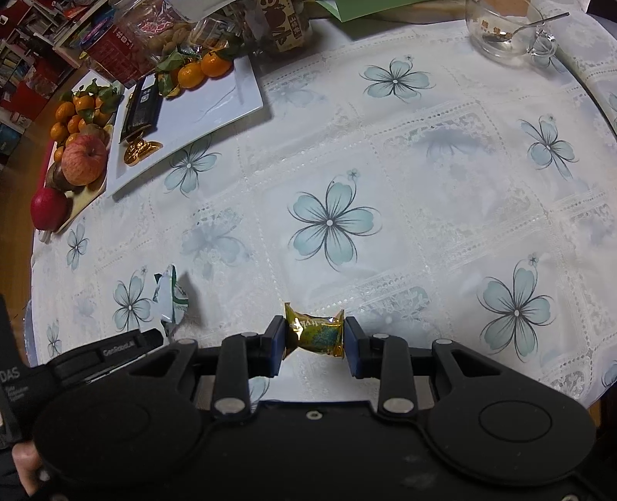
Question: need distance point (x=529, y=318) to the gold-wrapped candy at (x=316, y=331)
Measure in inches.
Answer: roughly 7.4 inches

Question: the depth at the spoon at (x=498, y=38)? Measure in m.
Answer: It's roughly 0.229 meters from the lens.

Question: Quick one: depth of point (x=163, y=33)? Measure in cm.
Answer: About 34.7 centimeters.

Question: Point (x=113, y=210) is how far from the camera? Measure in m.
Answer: Roughly 0.320 meters from the viewpoint.

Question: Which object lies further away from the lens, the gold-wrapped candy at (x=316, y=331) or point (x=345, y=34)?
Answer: Point (x=345, y=34) is deeper.

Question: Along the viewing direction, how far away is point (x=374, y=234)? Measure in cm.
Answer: Depth: 23.6 centimeters.

